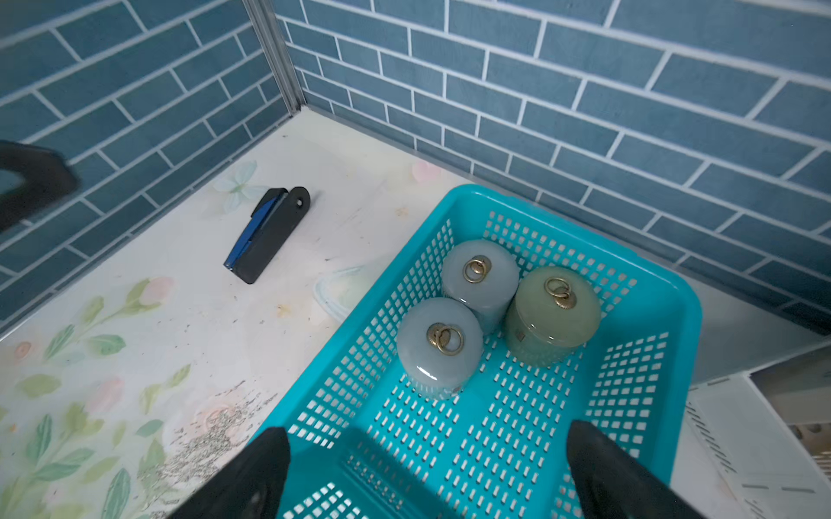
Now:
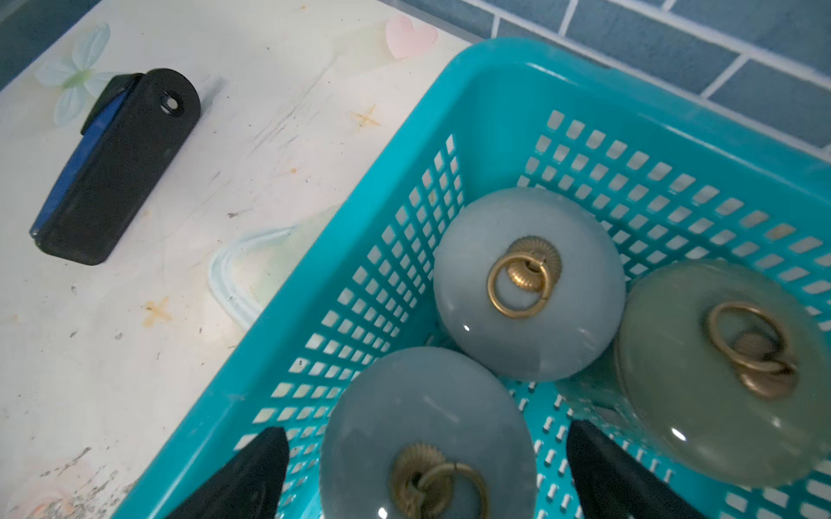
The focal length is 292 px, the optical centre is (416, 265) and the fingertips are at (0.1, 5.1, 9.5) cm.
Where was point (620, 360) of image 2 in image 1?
[517, 303]
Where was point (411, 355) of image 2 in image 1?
[432, 299]
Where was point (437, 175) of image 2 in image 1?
[442, 235]
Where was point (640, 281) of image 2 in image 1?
[525, 276]
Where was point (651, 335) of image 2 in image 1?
[526, 291]
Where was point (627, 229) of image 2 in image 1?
[523, 257]
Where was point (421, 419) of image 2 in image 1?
[437, 316]
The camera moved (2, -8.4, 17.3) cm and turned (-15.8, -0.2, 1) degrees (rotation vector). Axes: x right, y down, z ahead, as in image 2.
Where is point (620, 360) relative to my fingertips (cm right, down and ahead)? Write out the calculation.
Match in image 1: (517, 303)
Lens distortion: small
Corrected for the turn = (517, 303) rotated by (15.8, 0.2, -1) degrees = (518, 220)
Parallax in y = 220 - 360 = -140 px
Pixels from centre = 220 - 265 = -45 px
Depth = (focal length * move down - pixels from centre * move ahead) / parallax = (292 * (-8.4) - (-45) * 17.3) / (-140) = (-2452.8 - (-778.5)) / (-140) = -1674.3 / (-140) = 12.0 cm
Right of the camera: about 8.4 cm
Down from the camera: about 3.6 cm
From the fingertips = (right, down, depth) - fingertips = (8.4, 3.6, 12.0) - (0.1, 5.1, 9.5) = (8.3, -1.5, 2.5) cm
Between the fingers? no
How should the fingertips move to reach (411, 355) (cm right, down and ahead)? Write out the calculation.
Match in image 1: (432, 299)
Lens distortion: small
Corrected for the turn = (432, 299) rotated by (15.8, 0.2, -1) degrees = (433, 218)
Parallax in y = 218 - 355 = -137 px
Pixels from centre = 218 - 265 = -47 px
Depth = (focal length * move down - pixels from centre * move ahead) / parallax = (292 * (-8.4) - (-47) * 17.3) / (-137) = (-2452.8 - (-813.1)) / (-137) = -1639.7 / (-137) = 12.0 cm
Right of the camera: about -0.2 cm
Down from the camera: about 3.4 cm
From the fingertips = (right, down, depth) - fingertips = (-0.2, 3.4, 12.0) - (0.1, 5.1, 9.5) = (-0.3, -1.7, 2.5) cm
Between the fingers? no
